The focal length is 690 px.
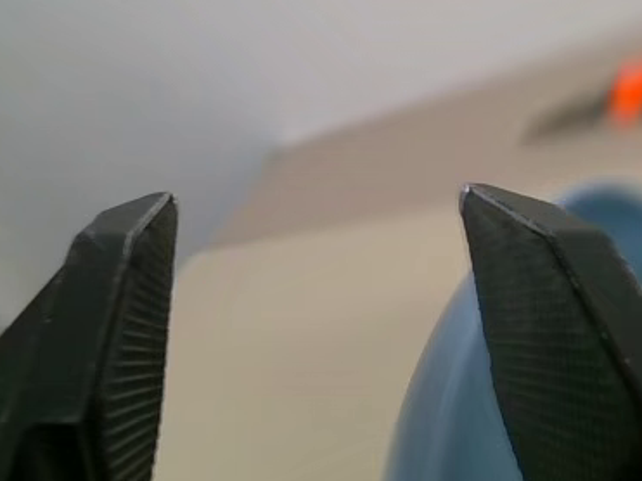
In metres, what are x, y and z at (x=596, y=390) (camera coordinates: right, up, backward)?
(0.026, -0.014, -0.069)

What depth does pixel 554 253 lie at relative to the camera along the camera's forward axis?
76mm

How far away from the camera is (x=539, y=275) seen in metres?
0.079

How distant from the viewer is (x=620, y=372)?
65mm

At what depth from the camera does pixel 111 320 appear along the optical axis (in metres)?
0.066

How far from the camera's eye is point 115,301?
0.067 metres

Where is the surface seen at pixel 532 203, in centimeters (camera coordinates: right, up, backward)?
(2.7, 0.5, -9.2)

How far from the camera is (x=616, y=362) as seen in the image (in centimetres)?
6.6

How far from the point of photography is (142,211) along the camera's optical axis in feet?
0.276

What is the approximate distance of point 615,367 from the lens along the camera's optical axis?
0.066 metres

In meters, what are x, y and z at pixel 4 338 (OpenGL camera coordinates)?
(-0.031, -0.010, -0.065)

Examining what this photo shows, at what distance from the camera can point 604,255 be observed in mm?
76
